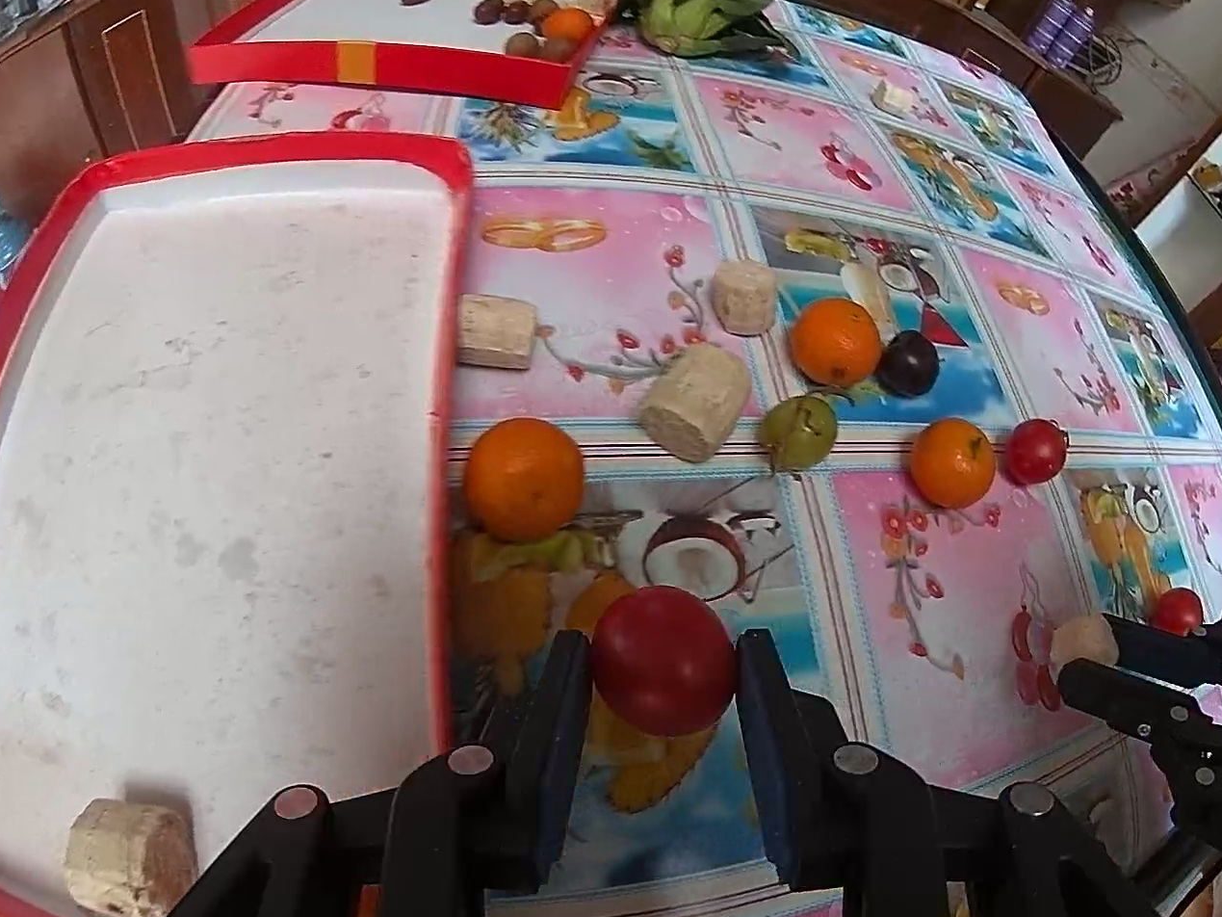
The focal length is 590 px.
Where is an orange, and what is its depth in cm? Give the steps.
Position in the image: (527, 463)
Opposite edges: (523, 417), (523, 542)
Apparent size = 542 - 417 = 125 px
Physical size ~ 3.5 cm
Depth = focal length * physical size / apparent size = 590 * 3.5 / 125 = 16.5 cm
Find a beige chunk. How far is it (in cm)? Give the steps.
Position in the image: (692, 406)
Opposite edges: (667, 450), (726, 350)
Apparent size = sqrt((726 - 667)**2 + (450 - 350)**2) = 116 px
Physical size ~ 3.9 cm
Depth = focal length * physical size / apparent size = 590 * 3.9 / 116 = 19.8 cm
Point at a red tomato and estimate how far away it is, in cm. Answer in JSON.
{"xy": [661, 654], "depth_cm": 11.0}
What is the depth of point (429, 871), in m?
0.06
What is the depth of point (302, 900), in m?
0.05
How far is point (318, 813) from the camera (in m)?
0.06
